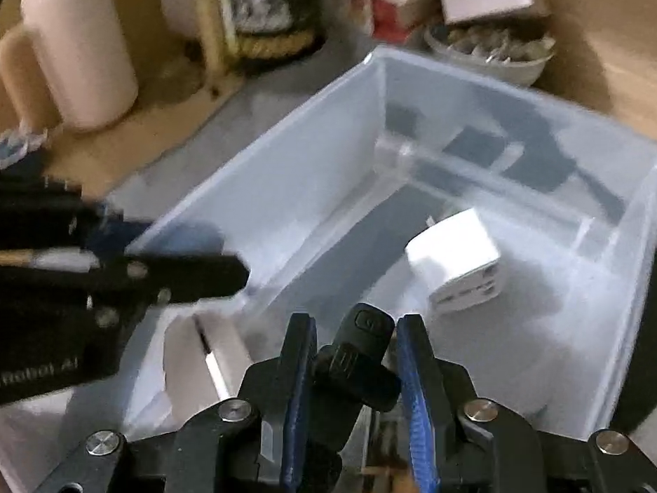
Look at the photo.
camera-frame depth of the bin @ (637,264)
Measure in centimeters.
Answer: Estimated at 12.7 centimeters.
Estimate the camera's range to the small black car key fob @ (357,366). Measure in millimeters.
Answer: About 107 millimeters.
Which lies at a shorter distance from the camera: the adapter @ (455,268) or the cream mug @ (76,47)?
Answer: The adapter is the nearer one.
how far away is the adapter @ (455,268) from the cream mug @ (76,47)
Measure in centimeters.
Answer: Straight line: 33.1 centimeters.
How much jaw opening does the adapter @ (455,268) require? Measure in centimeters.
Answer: Best guess: 3.5 centimeters.
